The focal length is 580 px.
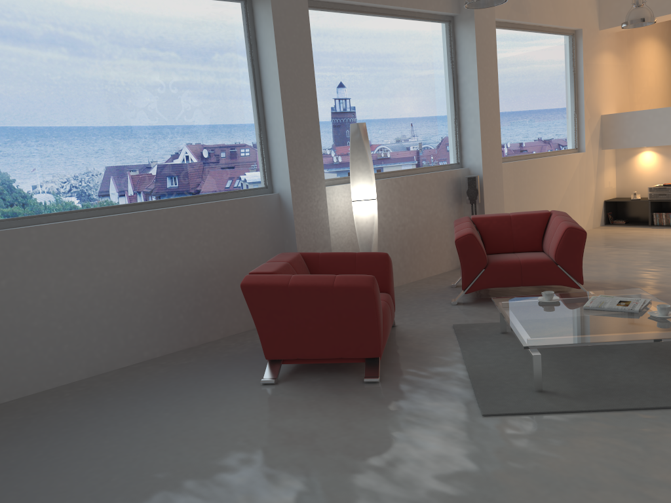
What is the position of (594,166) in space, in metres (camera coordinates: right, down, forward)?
(4.03, -1.32, 9.04)

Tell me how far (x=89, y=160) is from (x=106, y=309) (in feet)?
3.80

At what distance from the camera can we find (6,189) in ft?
13.6

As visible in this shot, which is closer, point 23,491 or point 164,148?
point 23,491

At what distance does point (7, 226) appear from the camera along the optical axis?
413 centimetres

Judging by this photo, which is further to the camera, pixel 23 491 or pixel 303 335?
pixel 303 335

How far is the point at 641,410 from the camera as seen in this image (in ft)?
10.2

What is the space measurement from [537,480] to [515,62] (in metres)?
6.50

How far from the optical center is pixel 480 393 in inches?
137

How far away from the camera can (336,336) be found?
3921mm

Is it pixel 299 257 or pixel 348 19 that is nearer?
pixel 299 257

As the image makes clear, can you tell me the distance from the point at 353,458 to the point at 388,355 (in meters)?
1.47

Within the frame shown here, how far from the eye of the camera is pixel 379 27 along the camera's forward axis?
6237mm

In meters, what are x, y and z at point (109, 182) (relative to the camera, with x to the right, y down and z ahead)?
(-1.78, -0.54, 4.57)

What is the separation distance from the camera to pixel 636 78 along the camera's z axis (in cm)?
972

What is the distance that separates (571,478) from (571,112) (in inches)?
291

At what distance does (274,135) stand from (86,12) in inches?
69.8

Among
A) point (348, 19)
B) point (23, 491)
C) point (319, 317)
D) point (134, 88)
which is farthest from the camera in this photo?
point (348, 19)

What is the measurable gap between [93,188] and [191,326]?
1376mm

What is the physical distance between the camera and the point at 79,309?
438cm

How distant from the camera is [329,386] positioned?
3824 mm

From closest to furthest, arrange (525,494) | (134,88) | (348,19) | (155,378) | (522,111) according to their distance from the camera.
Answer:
1. (525,494)
2. (155,378)
3. (134,88)
4. (348,19)
5. (522,111)

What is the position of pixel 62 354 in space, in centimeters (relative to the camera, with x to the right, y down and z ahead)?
(-203, 77, 432)
